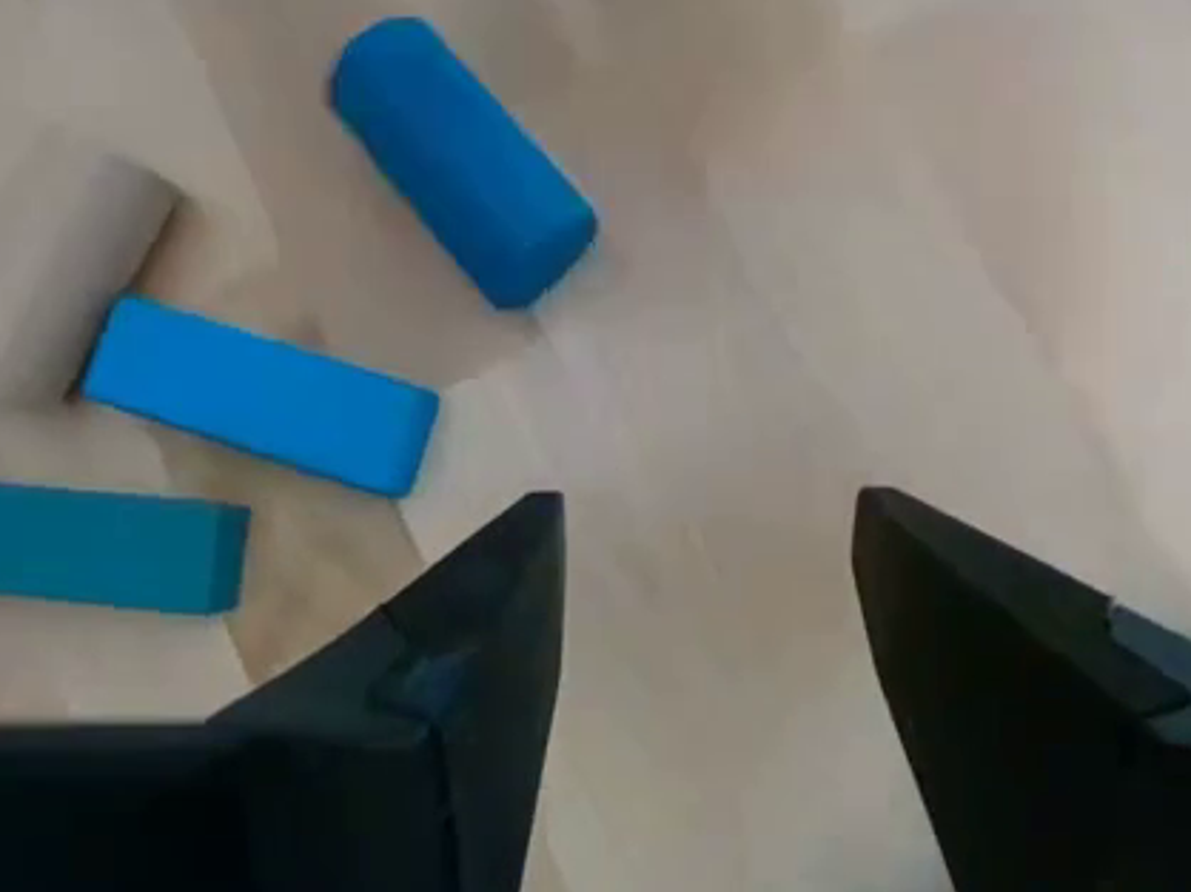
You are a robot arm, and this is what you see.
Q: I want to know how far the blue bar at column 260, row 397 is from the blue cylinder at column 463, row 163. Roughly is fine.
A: Estimated: 7 cm.
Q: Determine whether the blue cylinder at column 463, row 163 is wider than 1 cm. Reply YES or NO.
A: YES
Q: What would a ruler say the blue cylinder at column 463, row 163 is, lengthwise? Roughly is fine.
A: It measures roughly 7 cm.
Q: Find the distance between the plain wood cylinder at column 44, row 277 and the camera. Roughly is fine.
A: Close to 20 cm.
